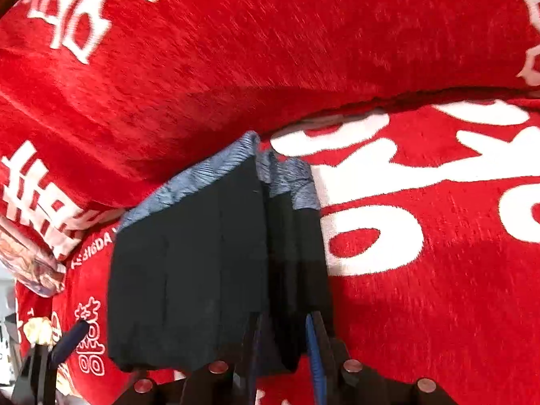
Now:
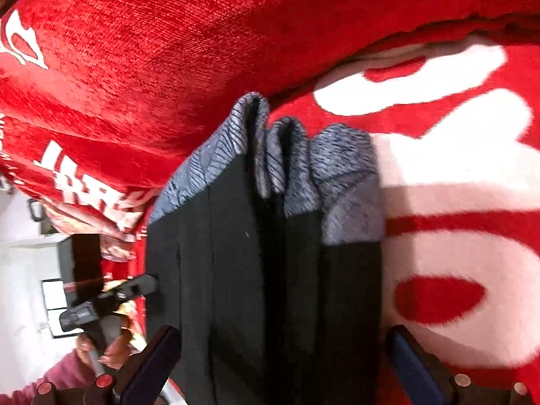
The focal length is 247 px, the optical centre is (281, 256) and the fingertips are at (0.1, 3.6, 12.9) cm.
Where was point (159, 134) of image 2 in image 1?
[149, 153]
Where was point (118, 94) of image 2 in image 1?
[143, 110]
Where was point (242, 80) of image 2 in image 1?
[238, 124]
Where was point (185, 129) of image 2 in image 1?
[170, 154]
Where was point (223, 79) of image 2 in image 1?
[224, 121]
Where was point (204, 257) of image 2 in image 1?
[209, 229]
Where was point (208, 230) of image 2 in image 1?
[217, 207]
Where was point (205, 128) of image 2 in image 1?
[187, 155]
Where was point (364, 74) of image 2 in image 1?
[304, 132]
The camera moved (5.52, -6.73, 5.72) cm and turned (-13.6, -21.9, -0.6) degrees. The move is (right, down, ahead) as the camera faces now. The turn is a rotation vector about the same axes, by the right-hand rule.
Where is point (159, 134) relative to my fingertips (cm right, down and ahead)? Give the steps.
Match in image 1: (149, 153)
Lens distortion: too large to triangulate
Depth by eye: about 20.1 cm
Right of the camera: about -12.0 cm
Down from the camera: about -12.1 cm
Offset = (right, down, depth) - fingertips = (-12.0, -12.1, 20.1) - (0.1, 3.6, 12.9) = (-12.1, -15.7, 7.2) cm
Would the fingertips close on that exact spot? no
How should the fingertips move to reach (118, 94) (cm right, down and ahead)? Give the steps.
Match in image 1: (143, 110)
Lens distortion: too large to triangulate
Depth by eye: about 13.0 cm
Right of the camera: about -12.8 cm
Down from the camera: about -12.8 cm
Offset = (right, down, depth) - fingertips = (-12.8, -12.8, 13.0) - (0.1, 3.6, 12.9) = (-12.9, -16.4, 0.1) cm
Would the fingertips close on that exact spot? no
